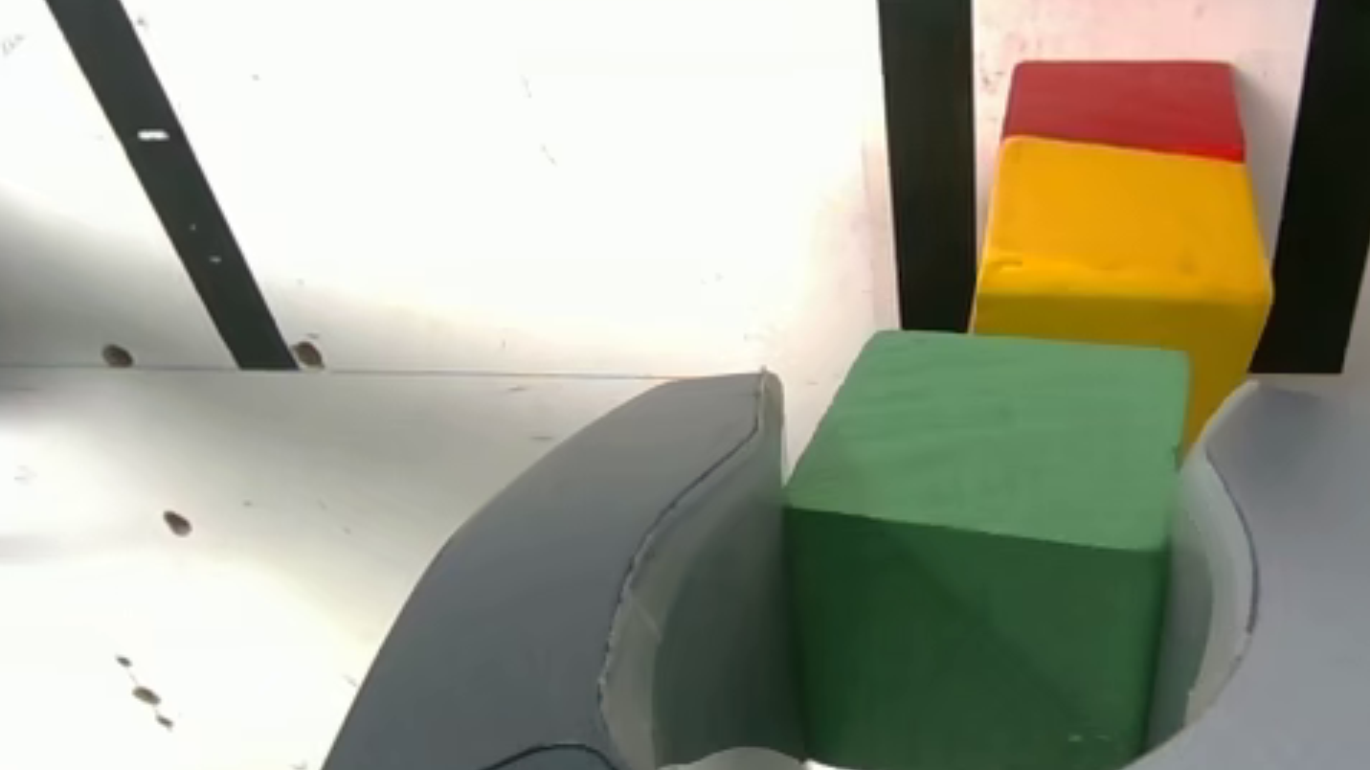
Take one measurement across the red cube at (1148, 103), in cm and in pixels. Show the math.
True size ≈ 4.0 cm
Opposite edges: (1013, 88), (1238, 113)
Size in the image = sqrt((1238 - 1013)^2 + (113 - 88)^2) = 226 px
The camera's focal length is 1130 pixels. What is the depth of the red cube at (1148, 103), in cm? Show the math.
Distance = focal length * true size / size in the image = 1130 * 4.0 / 226 = 20.0 cm
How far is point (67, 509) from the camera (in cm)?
37.5
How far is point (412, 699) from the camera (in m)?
0.081
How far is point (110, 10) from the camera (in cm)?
25.1
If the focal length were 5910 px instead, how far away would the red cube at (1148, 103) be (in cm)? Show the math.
Distance = focal length * true size / size in the image = 5910 * 4.0 / 226 = 104.6 cm
